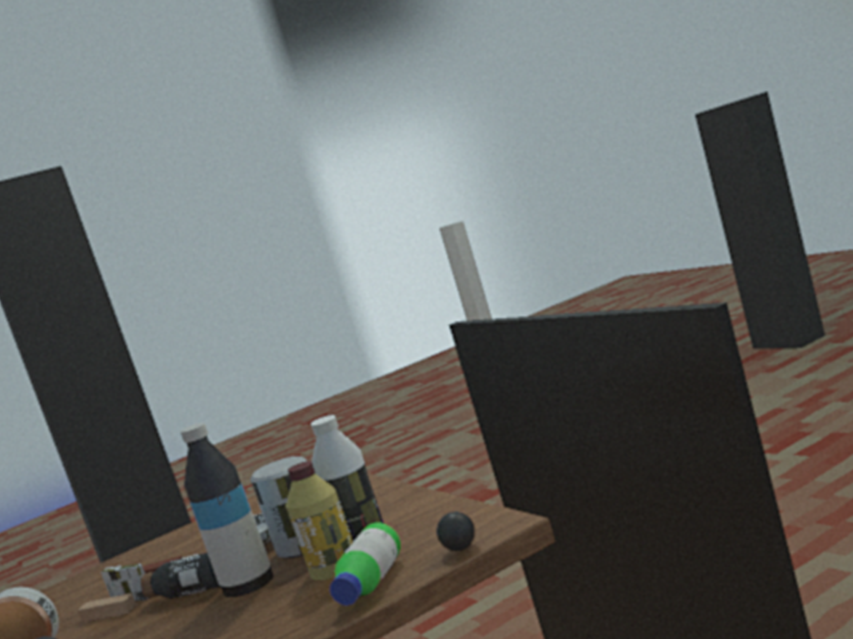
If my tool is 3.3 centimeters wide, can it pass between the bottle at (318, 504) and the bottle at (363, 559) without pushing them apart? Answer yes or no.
no
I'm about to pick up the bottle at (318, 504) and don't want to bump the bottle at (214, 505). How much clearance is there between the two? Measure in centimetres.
5.2 centimeters
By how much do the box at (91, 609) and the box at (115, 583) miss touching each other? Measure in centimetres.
1.3 centimeters
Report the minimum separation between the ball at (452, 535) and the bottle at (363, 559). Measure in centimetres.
4.4 centimeters
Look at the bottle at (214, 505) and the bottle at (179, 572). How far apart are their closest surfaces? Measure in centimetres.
0.7 centimeters
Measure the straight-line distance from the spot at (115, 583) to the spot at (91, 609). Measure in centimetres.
4.4 centimeters
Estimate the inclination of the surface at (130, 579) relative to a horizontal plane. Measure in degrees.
89°
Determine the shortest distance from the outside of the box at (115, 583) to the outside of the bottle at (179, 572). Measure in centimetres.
1.0 centimeters
